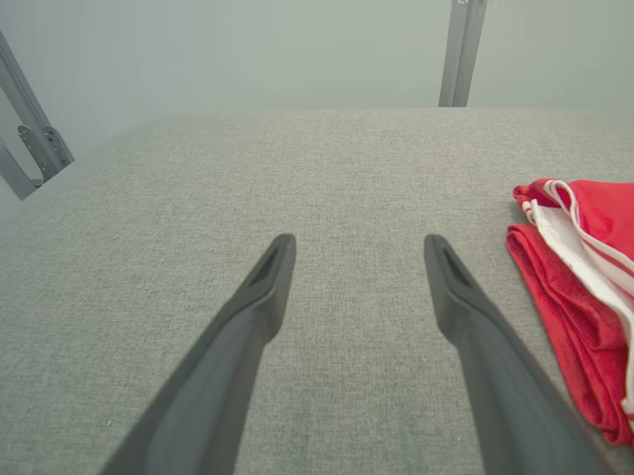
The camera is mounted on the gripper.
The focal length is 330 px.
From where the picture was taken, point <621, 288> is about 15.4 centimetres away.
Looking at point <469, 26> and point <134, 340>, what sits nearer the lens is point <134, 340>.
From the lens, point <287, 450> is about 15.1 centimetres away.
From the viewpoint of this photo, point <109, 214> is 28.7 centimetres away.
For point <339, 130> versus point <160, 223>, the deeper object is point <339, 130>.
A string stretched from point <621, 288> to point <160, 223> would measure 31.0 centimetres.
